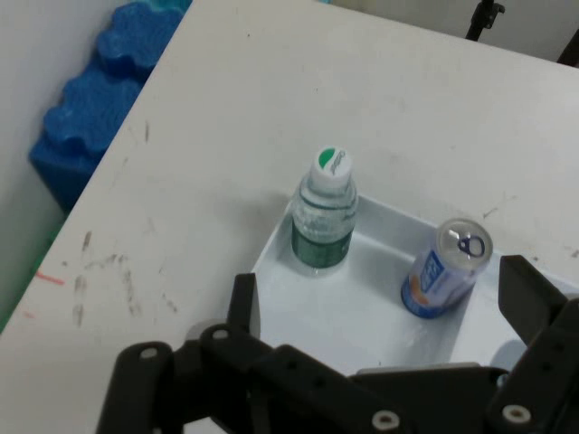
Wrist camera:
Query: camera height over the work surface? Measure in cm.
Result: 54.8
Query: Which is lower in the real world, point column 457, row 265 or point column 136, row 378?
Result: point column 457, row 265
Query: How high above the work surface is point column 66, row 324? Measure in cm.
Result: 0.0
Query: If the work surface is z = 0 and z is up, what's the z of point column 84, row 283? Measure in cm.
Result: 0.0
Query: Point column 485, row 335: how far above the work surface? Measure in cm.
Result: 7.0
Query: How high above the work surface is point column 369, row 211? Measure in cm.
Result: 6.0
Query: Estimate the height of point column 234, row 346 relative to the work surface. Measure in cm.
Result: 41.9
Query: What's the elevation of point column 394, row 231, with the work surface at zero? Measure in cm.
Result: 4.1
